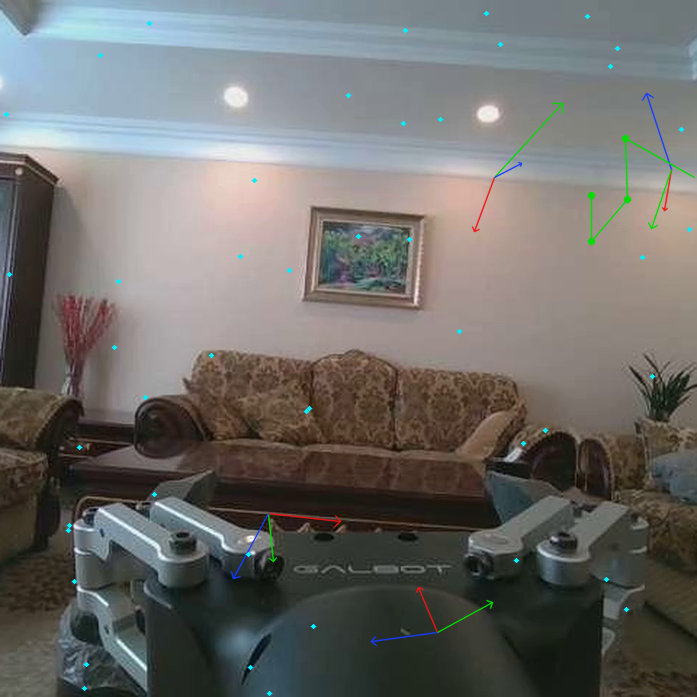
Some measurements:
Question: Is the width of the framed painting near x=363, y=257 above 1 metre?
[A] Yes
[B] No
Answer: B

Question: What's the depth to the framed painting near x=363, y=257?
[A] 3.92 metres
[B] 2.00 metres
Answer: A

